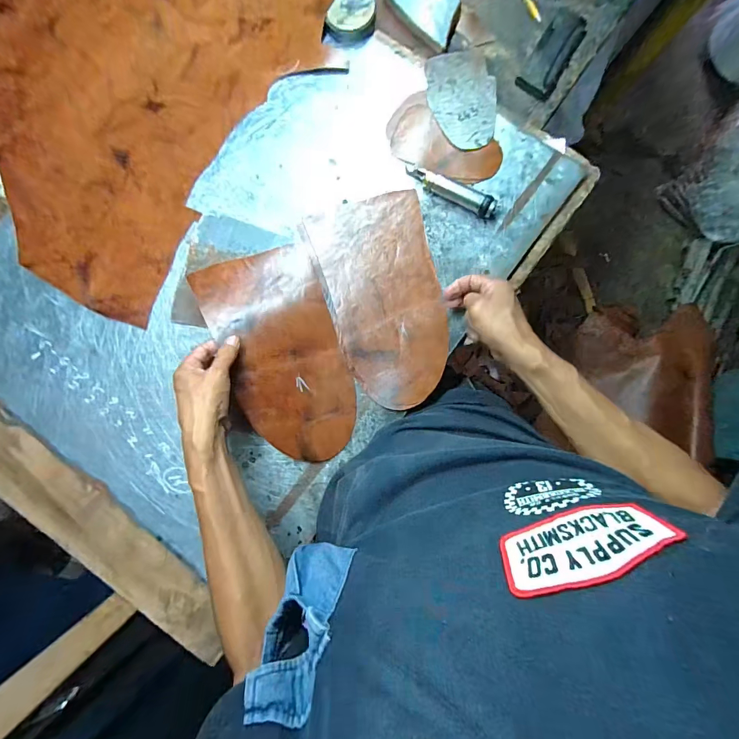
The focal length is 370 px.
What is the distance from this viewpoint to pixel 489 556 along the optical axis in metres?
0.213

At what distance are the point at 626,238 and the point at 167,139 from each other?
5.754 feet

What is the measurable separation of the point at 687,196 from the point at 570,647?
1.730 metres

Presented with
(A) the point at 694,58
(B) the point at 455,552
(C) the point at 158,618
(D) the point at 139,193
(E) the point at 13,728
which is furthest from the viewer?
(A) the point at 694,58

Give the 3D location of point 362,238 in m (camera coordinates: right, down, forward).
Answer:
(-0.010, -0.187, 0.533)

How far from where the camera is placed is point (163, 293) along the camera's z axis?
1.724 feet

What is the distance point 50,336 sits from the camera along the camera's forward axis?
0.520 m

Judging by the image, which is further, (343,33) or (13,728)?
(343,33)

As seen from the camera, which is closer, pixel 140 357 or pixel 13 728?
pixel 13 728

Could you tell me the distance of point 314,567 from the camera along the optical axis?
286 millimetres

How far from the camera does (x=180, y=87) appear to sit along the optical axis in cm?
55.7

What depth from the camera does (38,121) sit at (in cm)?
54.3

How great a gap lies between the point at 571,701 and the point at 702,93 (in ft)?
8.148

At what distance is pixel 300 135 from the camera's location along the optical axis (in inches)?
21.82

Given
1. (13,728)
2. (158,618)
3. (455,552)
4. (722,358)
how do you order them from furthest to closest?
(722,358) → (158,618) → (13,728) → (455,552)

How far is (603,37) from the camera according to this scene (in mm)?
604

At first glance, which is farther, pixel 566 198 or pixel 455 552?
pixel 566 198

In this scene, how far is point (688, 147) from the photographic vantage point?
149.7 centimetres

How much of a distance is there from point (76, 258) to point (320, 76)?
44.6 cm

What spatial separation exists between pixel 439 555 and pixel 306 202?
19.48 inches

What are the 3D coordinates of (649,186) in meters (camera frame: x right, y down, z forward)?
(1.155, -0.755, 1.535)

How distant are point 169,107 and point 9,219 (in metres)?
0.285

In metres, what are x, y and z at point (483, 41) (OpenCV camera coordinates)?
(0.180, -0.519, 0.588)
